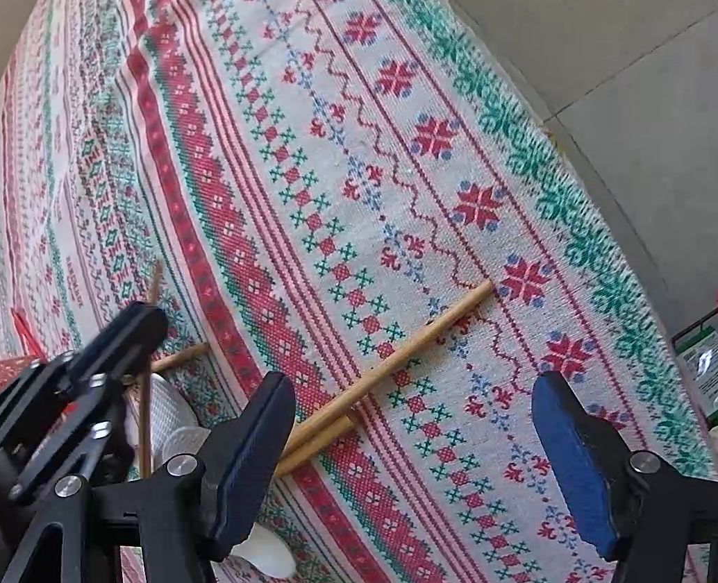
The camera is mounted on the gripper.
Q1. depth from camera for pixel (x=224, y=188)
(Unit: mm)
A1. 188 millimetres.

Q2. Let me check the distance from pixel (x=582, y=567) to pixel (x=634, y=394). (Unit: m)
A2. 0.080 metres.

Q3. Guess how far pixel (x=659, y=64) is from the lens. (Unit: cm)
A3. 33.4 centimetres.

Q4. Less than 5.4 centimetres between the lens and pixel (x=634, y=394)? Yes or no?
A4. No.

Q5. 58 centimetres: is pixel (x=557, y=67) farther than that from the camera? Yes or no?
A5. No.

